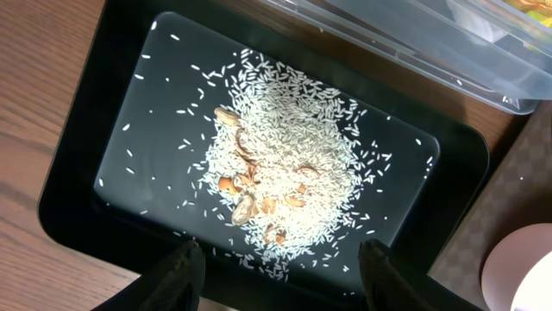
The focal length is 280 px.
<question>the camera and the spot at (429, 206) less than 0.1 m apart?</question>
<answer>No</answer>
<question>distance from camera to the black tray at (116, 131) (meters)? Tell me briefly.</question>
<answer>Approximately 0.214 m.</answer>
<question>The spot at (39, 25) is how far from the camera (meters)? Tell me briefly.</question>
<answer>About 0.202 m from the camera.</answer>
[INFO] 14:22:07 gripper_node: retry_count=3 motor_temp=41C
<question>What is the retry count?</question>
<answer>The retry count is 3.</answer>
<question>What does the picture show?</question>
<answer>A black tray on a wooden surface holds a pile of white rice-like grains with some brown, nut-like pieces, with a clear plastic container and a pinkish round object nearby and dark gripper fingers at the bottom edge.</answer>
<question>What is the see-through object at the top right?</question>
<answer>A clear plastic container</answer>
